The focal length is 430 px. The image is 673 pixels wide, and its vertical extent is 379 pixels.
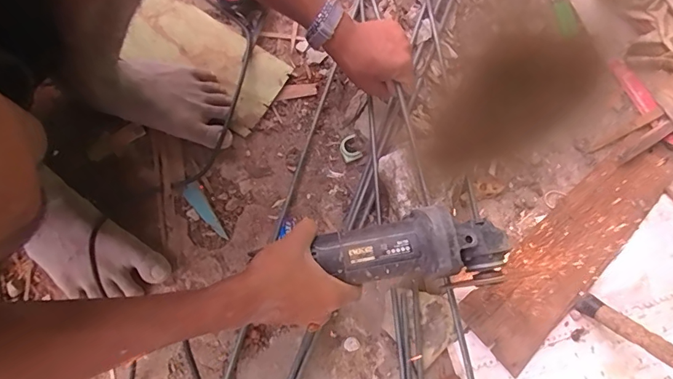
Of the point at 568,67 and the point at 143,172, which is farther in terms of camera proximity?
the point at 568,67

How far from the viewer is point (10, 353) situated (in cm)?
29.0

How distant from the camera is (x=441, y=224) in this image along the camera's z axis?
0.42 m

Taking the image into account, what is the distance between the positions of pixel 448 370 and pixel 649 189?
38.6 cm

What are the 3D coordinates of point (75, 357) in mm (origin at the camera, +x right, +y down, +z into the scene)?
(-187, 120, 305)

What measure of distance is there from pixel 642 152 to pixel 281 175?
0.53m

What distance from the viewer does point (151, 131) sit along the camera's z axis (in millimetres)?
594

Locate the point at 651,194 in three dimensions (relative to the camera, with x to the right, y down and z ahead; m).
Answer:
(0.447, 0.007, 0.605)

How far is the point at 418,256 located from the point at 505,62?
15.70 inches

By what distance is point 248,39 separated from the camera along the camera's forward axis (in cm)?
63.7

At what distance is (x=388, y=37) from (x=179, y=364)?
474 millimetres

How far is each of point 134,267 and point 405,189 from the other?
0.35 meters

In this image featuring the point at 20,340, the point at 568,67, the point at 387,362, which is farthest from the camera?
the point at 568,67

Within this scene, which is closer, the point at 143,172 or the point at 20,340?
the point at 20,340

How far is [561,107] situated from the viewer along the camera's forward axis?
25.48 inches

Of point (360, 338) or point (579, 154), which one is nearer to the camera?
point (360, 338)

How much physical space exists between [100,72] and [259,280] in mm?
329

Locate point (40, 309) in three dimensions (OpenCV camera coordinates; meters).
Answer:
(-0.224, 0.091, 0.323)

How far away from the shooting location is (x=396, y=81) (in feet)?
1.78

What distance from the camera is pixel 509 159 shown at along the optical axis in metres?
0.62

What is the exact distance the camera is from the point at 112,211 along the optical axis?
0.57 metres

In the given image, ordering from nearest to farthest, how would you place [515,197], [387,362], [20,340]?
[20,340], [387,362], [515,197]

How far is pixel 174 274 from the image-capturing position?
544 millimetres
